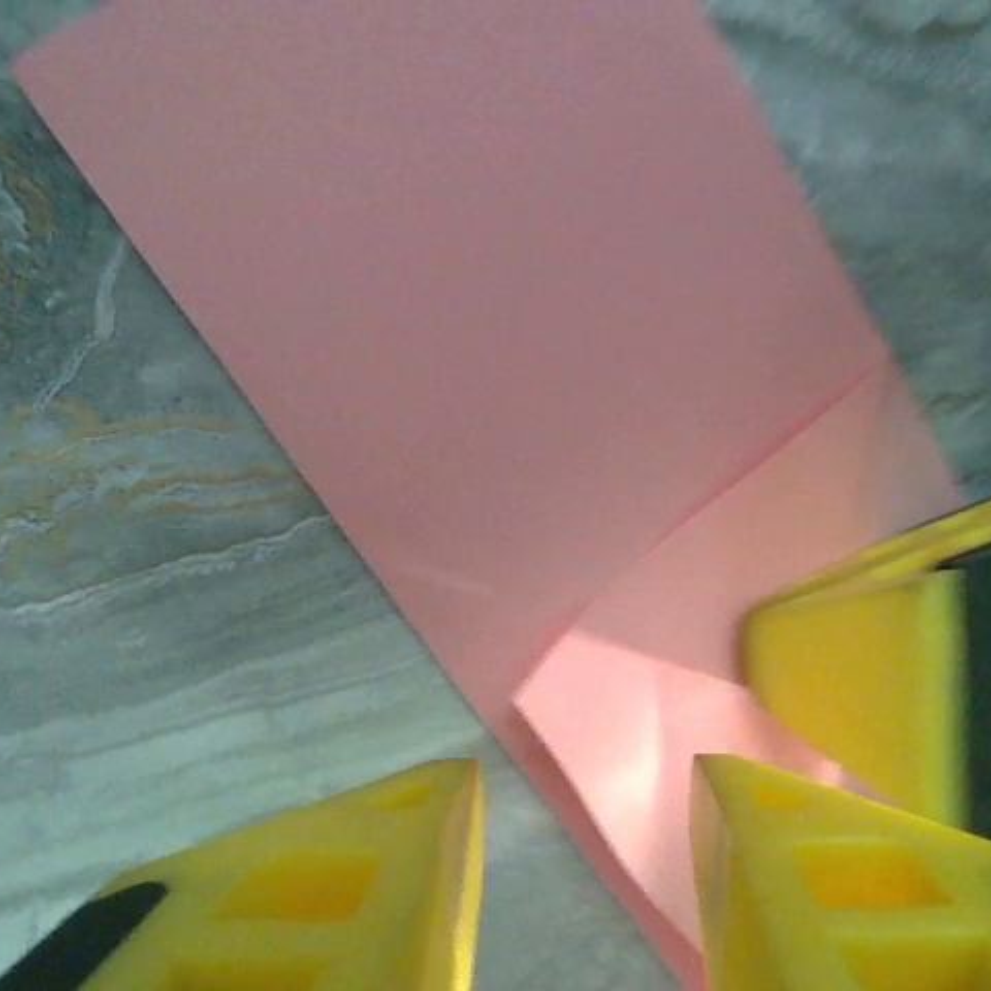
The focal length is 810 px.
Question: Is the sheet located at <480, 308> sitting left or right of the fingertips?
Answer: left

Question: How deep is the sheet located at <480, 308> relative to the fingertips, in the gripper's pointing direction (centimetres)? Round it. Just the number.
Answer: 5

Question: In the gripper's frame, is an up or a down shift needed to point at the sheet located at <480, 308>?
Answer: up

